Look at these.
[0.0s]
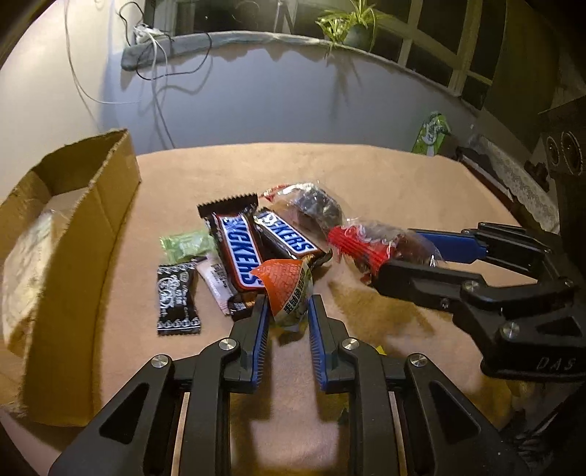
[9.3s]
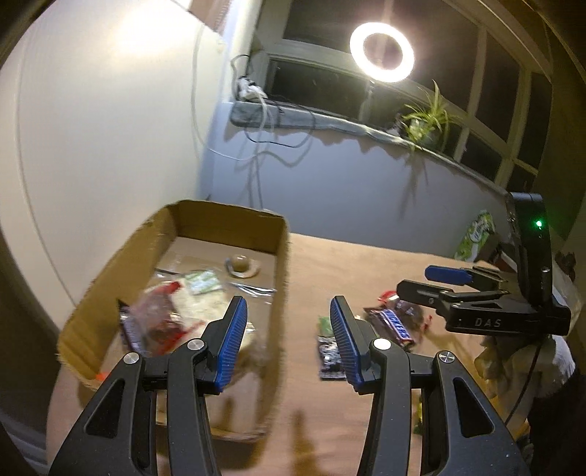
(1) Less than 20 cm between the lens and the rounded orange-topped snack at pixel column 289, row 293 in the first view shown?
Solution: yes
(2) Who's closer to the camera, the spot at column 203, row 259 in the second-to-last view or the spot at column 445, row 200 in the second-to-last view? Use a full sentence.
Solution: Of the spot at column 203, row 259 in the second-to-last view and the spot at column 445, row 200 in the second-to-last view, the one in front from the camera's view is the spot at column 203, row 259 in the second-to-last view.
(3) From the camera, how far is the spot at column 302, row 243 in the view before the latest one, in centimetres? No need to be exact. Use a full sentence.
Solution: The spot at column 302, row 243 in the view before the latest one sits 15 cm from the camera.
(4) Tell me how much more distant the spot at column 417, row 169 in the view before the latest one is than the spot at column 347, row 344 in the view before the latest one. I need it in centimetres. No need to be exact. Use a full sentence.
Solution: The front-to-back separation from the spot at column 347, row 344 in the view before the latest one back to the spot at column 417, row 169 in the view before the latest one is 24 cm.
